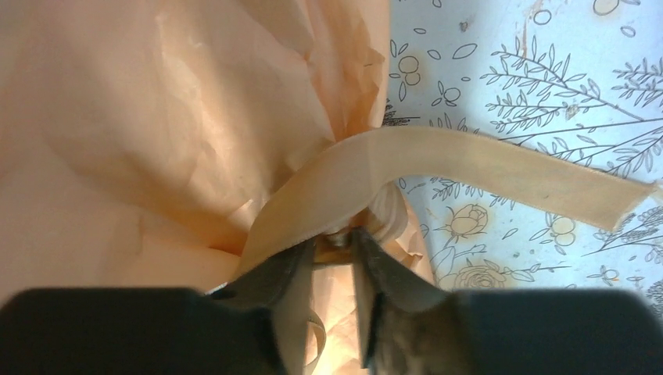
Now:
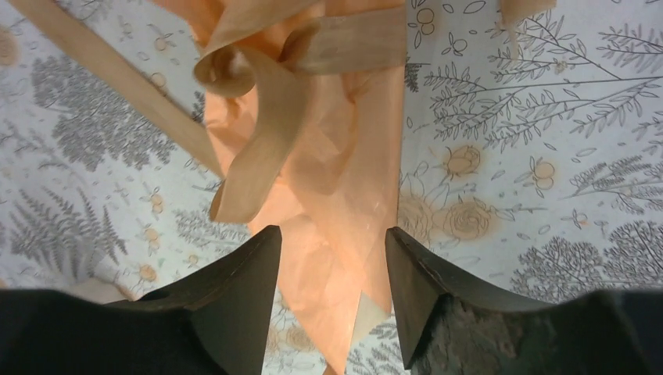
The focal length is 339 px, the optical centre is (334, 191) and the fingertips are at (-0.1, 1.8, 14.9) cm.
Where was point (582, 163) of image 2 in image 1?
[607, 215]
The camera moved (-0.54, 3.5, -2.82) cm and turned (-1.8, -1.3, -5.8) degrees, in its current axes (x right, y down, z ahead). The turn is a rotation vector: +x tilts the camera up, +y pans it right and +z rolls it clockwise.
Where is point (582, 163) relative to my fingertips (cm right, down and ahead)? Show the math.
Same point in image 1: (607, 215)
Lens distortion: small
With the camera's turn undone = (607, 215) rotated by (1.8, 1.3, 5.8) degrees = (616, 233)
Disparity in y = 233 - 163 = 70 px
Pixels from centre = 233 - 191 = 42 px
Depth = (focal length * move down - pixels from centre * move ahead) / disparity = (339 * 3.5 - 42 * (-2.82)) / 70 = (1186.5 - (-118.44)) / 70 = 1304.94 / 70 = 18.6 cm
Right of the camera ≈ 13.8 cm
Down from the camera ≈ -1.6 cm
Offset = (right, down, depth) - fingertips = (13.8, -1.6, 18.6) - (-0.1, 1.8, 14.9) = (13.9, -3.4, 3.7) cm
Between the fingers? no
